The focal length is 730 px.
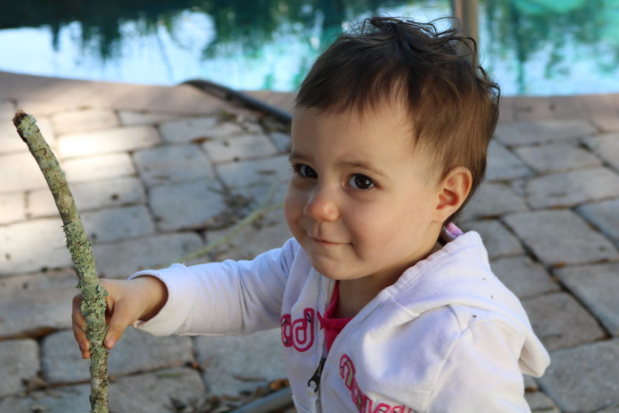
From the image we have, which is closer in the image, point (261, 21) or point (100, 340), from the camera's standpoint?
point (100, 340)

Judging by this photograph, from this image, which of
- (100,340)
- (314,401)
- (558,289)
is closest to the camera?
(100,340)

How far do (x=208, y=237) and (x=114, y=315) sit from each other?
151 centimetres

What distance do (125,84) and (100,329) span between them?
2.99 metres

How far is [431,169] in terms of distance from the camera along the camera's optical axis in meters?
1.19

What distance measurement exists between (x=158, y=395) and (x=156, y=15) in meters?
4.99

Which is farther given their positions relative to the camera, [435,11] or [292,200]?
[435,11]

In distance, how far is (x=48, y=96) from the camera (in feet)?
12.1

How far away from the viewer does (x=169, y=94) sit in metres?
3.81

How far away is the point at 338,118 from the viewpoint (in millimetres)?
1138

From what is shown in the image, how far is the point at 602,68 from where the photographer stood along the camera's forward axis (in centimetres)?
560

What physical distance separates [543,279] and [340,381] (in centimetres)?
141

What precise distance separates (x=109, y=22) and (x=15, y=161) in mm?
3433

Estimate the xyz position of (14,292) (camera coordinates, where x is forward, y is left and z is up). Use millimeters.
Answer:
(2359, 955, -279)

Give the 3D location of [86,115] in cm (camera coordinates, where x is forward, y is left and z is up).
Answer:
(356, 109, 44)

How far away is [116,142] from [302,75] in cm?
222

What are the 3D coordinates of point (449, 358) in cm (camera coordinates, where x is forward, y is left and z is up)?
(110, -21, -23)

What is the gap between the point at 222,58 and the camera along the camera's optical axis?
5.77m

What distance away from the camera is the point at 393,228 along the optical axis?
3.88ft

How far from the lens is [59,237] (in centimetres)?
265

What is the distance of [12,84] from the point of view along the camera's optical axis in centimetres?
378

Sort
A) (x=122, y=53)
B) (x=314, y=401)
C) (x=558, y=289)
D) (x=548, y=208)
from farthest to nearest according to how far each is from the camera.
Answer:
(x=122, y=53)
(x=548, y=208)
(x=558, y=289)
(x=314, y=401)

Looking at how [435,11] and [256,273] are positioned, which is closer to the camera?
[256,273]
